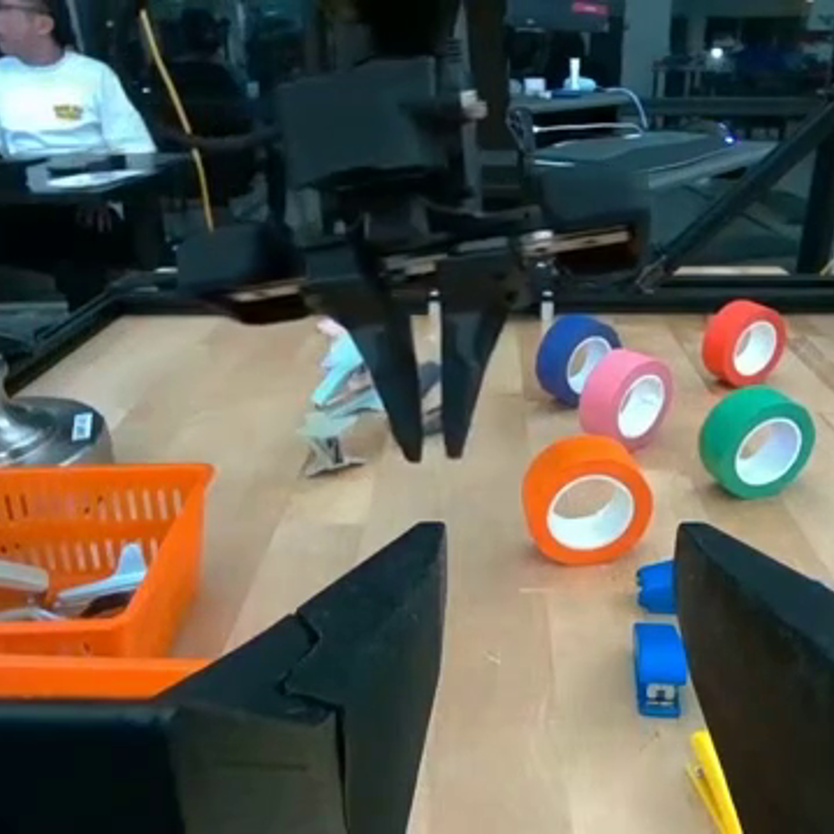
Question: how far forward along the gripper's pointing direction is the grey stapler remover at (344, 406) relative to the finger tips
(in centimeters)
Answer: 40.4

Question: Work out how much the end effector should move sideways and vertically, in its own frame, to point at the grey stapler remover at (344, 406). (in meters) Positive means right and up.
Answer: (-0.113, -0.113)

